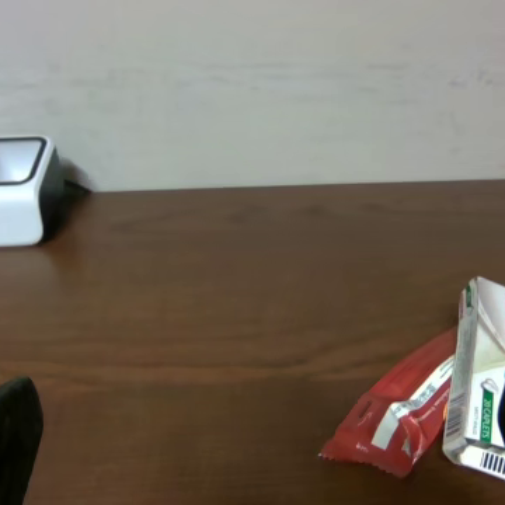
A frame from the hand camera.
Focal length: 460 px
### How far to the side of the end effector does the barcode @ (494, 463) lie (centimetres)?
right: 12.7 centimetres

### How far to the side of the end effector does the white box @ (502, 316) lie (centimetres)?
right: 15.9 centimetres

### How far is the barcode @ (494, 463) from where the picture was taken (centimetres)?
approx. 24.9 centimetres

### Which way, up or down in the wrist camera picture, should the jaws move so they point straight at the barcode @ (494, 463)?
down

